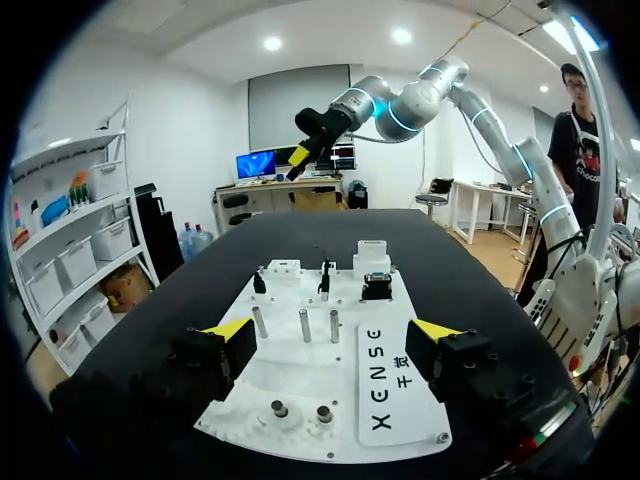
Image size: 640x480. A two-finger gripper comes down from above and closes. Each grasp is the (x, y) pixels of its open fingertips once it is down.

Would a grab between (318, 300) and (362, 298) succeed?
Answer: No

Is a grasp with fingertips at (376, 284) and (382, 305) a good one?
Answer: Yes

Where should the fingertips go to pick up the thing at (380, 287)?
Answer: [[354, 294], [396, 293]]

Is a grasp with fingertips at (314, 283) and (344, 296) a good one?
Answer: Yes

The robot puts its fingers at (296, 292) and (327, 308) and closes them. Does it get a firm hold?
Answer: No

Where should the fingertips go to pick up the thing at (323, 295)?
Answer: [[311, 293], [338, 290]]

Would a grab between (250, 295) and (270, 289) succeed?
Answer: Yes

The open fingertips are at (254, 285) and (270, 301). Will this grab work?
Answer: Yes

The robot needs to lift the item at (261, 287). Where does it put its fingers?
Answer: [[250, 286], [275, 300]]

